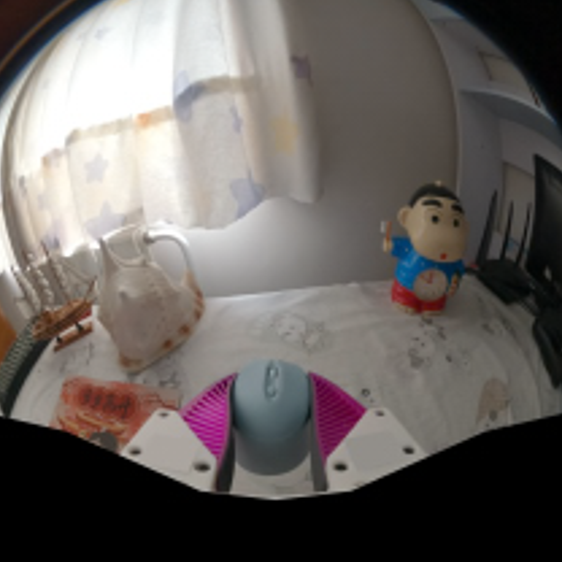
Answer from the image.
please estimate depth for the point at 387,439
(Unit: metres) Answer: It's roughly 0.07 metres from the lens.
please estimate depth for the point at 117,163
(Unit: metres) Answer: It's roughly 0.46 metres from the lens.
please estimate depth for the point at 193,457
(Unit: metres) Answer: It's roughly 0.06 metres from the lens.
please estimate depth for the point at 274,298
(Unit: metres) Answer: It's roughly 0.44 metres from the lens.
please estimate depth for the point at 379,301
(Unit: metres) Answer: It's roughly 0.41 metres from the lens.
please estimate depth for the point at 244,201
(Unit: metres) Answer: It's roughly 0.49 metres from the lens.
